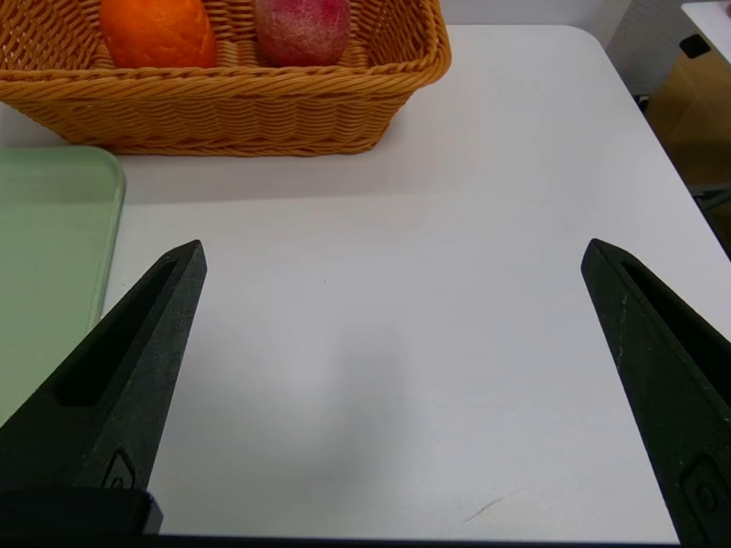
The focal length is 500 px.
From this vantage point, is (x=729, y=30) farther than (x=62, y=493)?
Yes

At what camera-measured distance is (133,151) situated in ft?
1.14

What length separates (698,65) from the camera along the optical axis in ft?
6.37

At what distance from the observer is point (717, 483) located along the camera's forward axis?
0.08 metres

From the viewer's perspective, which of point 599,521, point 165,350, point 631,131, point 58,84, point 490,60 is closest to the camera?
point 165,350

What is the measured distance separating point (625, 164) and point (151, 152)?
0.36 metres

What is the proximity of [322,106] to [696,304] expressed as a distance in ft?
0.88

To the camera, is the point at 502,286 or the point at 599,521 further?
the point at 502,286

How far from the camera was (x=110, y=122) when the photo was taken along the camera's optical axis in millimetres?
312

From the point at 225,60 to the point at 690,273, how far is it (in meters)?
0.38

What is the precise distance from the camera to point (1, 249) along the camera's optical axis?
0.30 meters

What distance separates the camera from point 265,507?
0.23 meters

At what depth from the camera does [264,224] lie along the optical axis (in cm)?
32.9

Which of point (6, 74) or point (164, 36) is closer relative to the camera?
point (6, 74)

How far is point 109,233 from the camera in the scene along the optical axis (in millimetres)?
307

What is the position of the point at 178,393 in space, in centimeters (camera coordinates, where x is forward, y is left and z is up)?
(25.9, 10.0, -6.4)

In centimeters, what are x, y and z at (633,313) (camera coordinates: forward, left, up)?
(10.5, -5.6, -0.8)

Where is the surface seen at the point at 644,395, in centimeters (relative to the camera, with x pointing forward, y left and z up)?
(10.0, -5.6, -2.4)

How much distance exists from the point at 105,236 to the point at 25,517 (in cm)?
28.8

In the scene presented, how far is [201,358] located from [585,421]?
213 millimetres

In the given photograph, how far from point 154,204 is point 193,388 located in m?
0.14

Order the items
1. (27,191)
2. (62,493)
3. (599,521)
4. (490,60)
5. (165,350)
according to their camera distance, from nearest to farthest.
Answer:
1. (62,493)
2. (165,350)
3. (599,521)
4. (27,191)
5. (490,60)

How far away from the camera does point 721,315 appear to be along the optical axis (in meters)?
0.32
